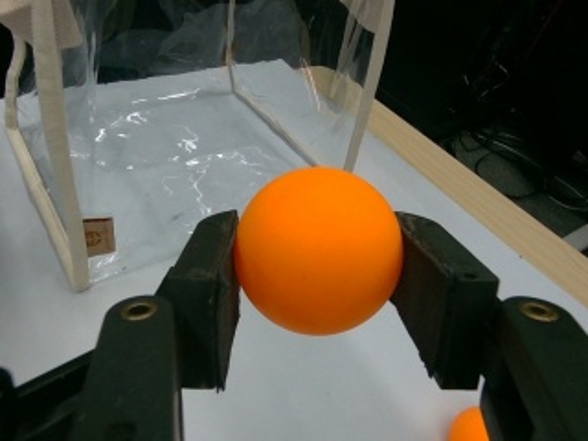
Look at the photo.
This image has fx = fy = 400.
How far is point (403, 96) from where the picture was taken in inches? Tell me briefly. Point (403, 96) sits 64.5 inches from the camera.
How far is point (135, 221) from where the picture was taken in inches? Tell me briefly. Point (135, 221) sits 12.6 inches from the camera.
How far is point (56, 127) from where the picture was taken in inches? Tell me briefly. Point (56, 127) sits 7.7 inches from the camera.
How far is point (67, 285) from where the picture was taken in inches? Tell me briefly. Point (67, 285) sits 10.6 inches from the camera.
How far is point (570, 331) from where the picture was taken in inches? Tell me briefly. Point (570, 331) sits 2.5 inches from the camera.
